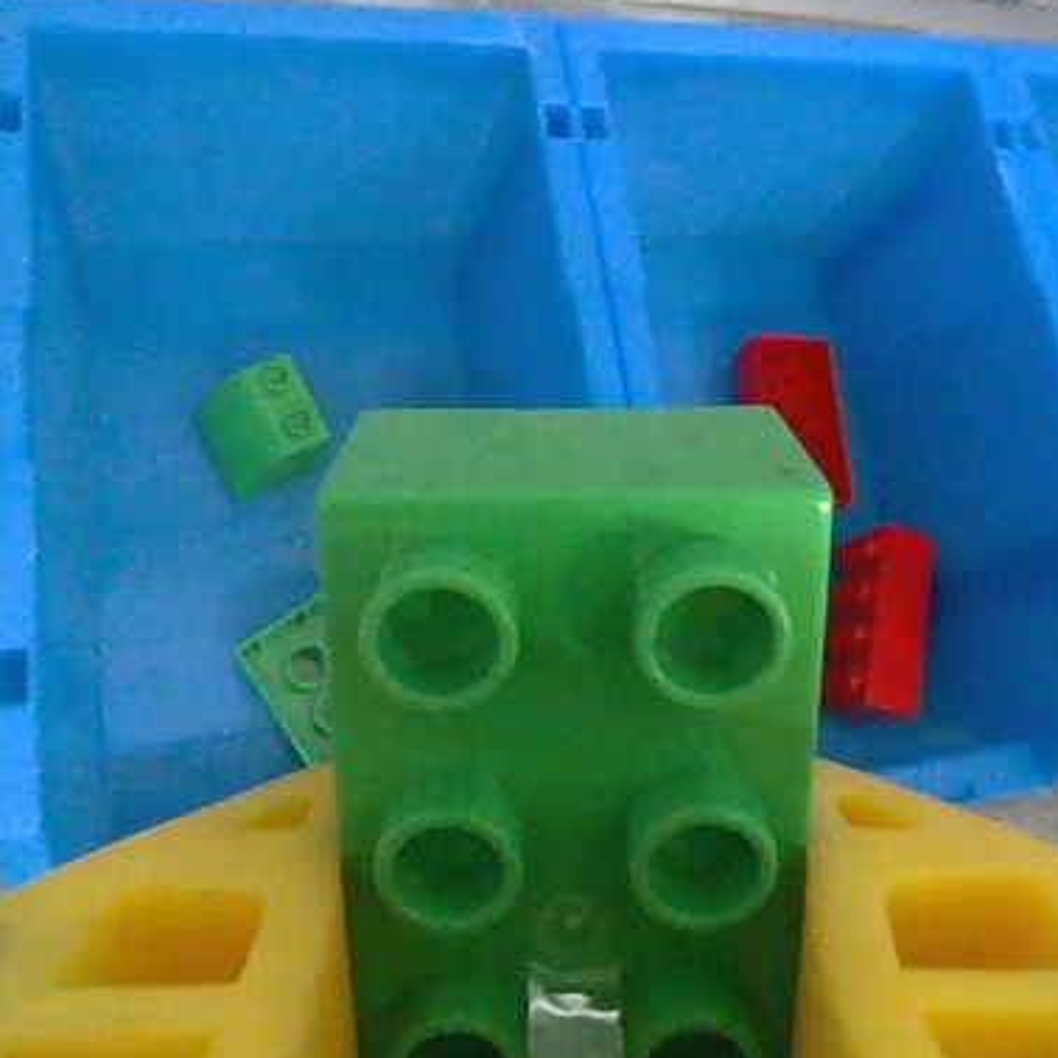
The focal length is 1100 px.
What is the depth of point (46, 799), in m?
0.22
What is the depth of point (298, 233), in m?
0.39
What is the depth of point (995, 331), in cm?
35.2
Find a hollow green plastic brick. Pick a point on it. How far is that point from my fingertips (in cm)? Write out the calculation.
Where the fingertips would meet: at (566, 829), depth ≈ 9.3 cm
Hollow green plastic brick: at (572, 594), depth ≈ 7.2 cm
Ahead = object depth − fingertip depth = 7.2 − 9.3 = -2.1 cm
Right of the fingertips ≈ 0.0 cm
Down from the fingertips ≈ -2.3 cm
Total distance = √(ahead² + right² + down²) = √((-2.1)² + 0.0² + (-2.3)²) = 3.1 cm
